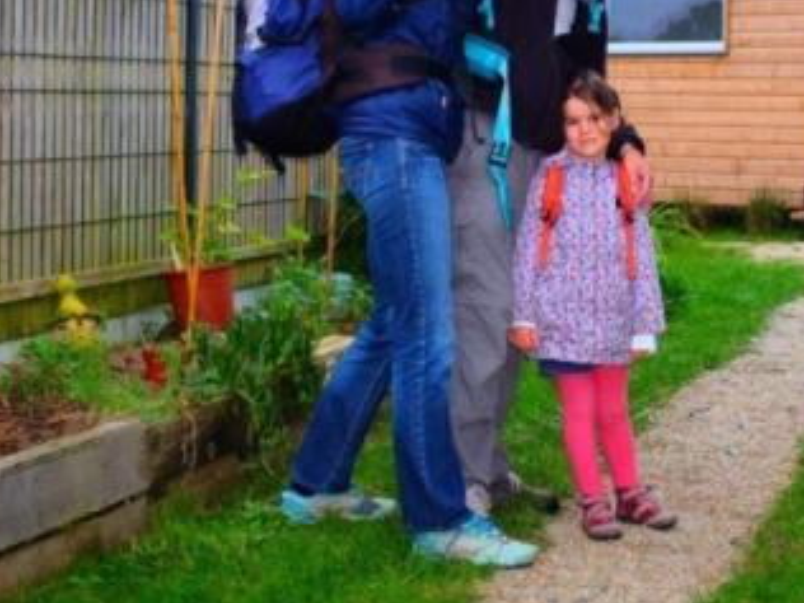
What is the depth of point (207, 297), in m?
5.62
